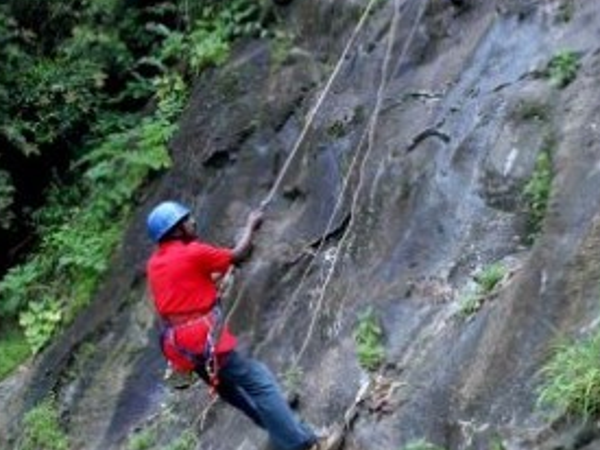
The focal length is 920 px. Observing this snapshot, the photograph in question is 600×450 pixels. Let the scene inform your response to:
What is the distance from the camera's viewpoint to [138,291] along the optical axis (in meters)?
8.27

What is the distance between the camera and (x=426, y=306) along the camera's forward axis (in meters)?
5.42

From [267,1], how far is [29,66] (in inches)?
103

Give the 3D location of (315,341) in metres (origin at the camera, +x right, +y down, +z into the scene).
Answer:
(0.10, 0.76, 6.11)

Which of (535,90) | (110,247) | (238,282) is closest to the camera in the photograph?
(535,90)

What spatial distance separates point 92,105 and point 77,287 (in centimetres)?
203

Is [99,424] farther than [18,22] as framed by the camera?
No

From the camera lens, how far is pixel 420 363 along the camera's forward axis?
16.7ft

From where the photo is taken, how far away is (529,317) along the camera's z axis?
4482 millimetres

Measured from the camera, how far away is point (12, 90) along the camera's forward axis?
962 cm

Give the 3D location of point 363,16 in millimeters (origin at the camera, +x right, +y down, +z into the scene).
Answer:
(564, -1852, 8079)

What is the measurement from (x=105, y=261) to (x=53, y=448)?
1849mm

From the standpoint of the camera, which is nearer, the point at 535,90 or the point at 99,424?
the point at 535,90

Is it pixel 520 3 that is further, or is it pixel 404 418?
pixel 520 3

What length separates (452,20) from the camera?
23.4ft

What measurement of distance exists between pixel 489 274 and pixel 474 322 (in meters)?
0.33

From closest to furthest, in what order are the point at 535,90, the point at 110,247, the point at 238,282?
the point at 535,90 < the point at 238,282 < the point at 110,247

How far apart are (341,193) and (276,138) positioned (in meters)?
1.48

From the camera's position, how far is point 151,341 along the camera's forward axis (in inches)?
308

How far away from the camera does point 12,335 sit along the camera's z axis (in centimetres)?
925

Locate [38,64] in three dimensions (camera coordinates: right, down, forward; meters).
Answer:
(-2.78, -1.71, 9.82)

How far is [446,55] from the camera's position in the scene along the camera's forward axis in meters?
6.92

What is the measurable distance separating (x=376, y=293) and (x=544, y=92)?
1638 mm
